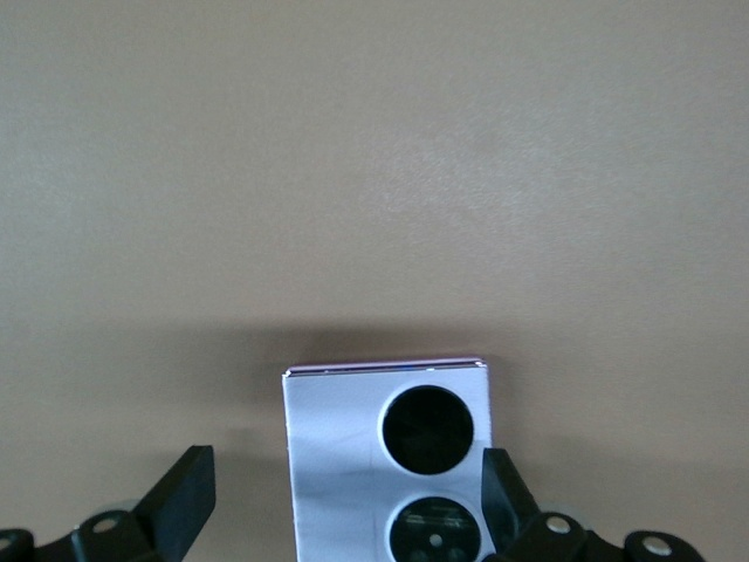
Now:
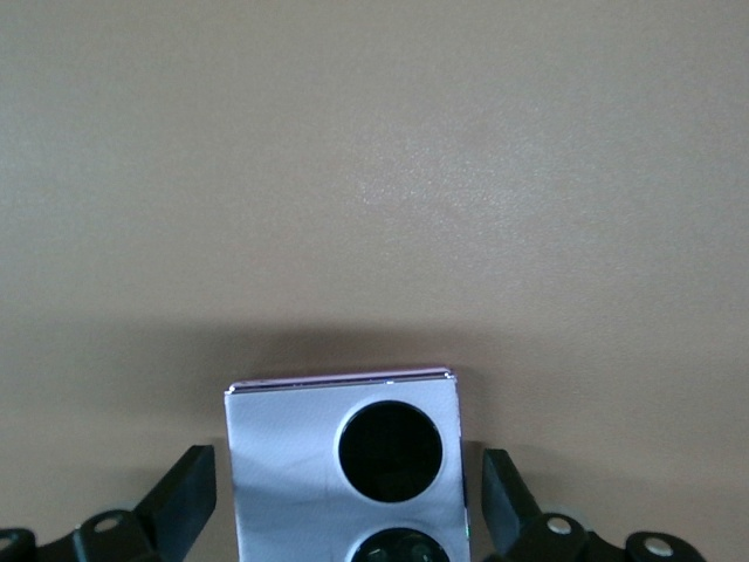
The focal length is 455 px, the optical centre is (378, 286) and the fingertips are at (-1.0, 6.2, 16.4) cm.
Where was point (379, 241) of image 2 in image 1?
[404, 244]
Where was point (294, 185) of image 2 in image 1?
[325, 199]
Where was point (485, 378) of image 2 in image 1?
[507, 362]
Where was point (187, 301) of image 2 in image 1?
[236, 306]
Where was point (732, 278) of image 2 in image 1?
[730, 258]
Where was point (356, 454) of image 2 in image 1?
[397, 431]
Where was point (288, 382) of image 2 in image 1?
[338, 367]
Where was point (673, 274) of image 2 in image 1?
[675, 258]
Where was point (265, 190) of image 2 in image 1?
[299, 205]
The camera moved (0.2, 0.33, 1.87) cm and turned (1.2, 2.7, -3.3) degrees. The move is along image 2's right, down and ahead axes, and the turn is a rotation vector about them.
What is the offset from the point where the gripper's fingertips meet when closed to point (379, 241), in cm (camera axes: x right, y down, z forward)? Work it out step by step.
Same point in image 1: (404, 244)
Lens distortion: small, but the shift is too small to rely on once the turn is undone
Depth by eye ≈ 15.3 cm
Right of the camera = (x − centre x) × depth / focal length = (379 − 378) × 15.3 / 455 = 0.0 cm
Down from the camera = (y − centre y) × depth / focal length = (241 − 286) × 15.3 / 455 = -1.5 cm
From the fingertips = (right, down, depth) − fingertips = (0.0, -1.5, 15.3) − (-1.0, 6.2, 16.4) = (1.0, -7.7, -1.1) cm
Between the fingers? no
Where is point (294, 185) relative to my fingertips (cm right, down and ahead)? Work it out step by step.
Same point in image 1: (325, 199)
Lens distortion: small
Corrected for the turn = (325, 199) rotated by (-1.2, -2.7, 3.3) degrees = (308, 205)
Parallax in y = 205 − 185 = 20 px
Pixels from centre = 205 − 286 = -81 px
Depth = (focal length × move down − pixels from centre × move ahead) / parallax = (455 × 0.33 − (-81) × 1.87) / 20 = (150.15 − (-151.47)) / 20 = 301.62 / 20 = 15.1 cm
Right of the camera = (x − centre x) × depth / focal length = (294 − 378) × 15.1 / 455 = -2.8 cm
Down from the camera = (y − centre y) × depth / focal length = (185 − 286) × 15.1 / 455 = -3.4 cm
From the fingertips = (right, down, depth) − fingertips = (-2.8, -3.4, 15.1) − (-1.0, 6.2, 16.4) = (-1.8, -9.6, -1.3) cm
Between the fingers? no
